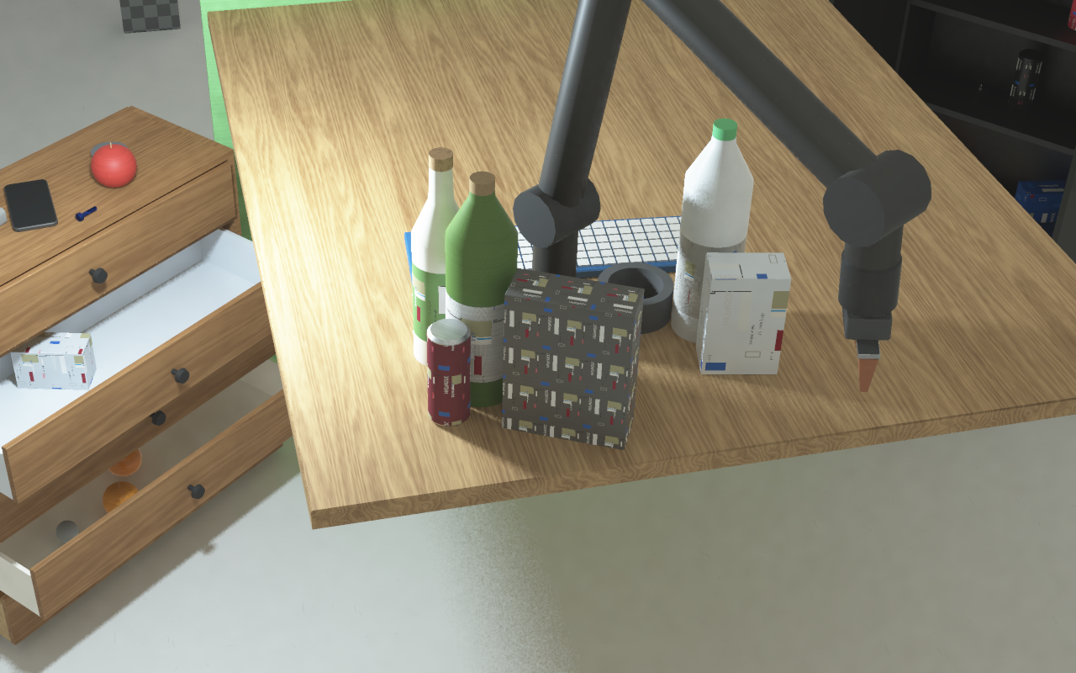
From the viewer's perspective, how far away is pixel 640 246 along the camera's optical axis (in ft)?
7.571

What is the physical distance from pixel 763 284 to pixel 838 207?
391 mm

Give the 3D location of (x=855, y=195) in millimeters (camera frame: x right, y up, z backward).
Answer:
(319, 142, -1604)

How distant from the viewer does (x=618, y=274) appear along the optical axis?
2.204 metres

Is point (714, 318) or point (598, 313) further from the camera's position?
point (714, 318)

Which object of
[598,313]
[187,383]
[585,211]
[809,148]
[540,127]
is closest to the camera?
[809,148]

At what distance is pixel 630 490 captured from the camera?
3257 millimetres

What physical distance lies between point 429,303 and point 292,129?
0.683 meters

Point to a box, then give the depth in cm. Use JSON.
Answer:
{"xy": [571, 357], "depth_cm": 190.2}

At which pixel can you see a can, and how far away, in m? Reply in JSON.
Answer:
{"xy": [449, 372], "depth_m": 1.936}

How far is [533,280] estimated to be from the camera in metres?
1.898

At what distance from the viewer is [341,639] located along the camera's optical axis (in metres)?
2.906

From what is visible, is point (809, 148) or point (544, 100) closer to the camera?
point (809, 148)

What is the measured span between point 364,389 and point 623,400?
35.0 centimetres

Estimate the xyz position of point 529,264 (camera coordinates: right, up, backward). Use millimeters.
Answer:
(-13, 102, -2260)

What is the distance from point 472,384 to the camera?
2.004 m

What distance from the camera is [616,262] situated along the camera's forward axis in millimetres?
2276

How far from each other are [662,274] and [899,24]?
1.625 m

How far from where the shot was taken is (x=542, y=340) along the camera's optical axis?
1897 millimetres
